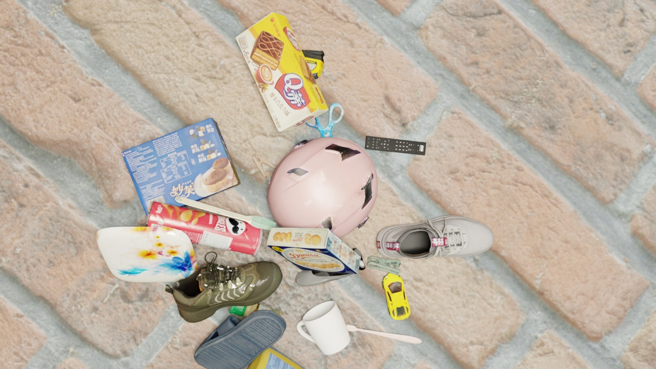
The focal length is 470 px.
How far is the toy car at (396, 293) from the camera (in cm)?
106.2
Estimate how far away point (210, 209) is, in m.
0.984
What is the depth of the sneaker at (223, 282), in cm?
97.8
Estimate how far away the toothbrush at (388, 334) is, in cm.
106.6
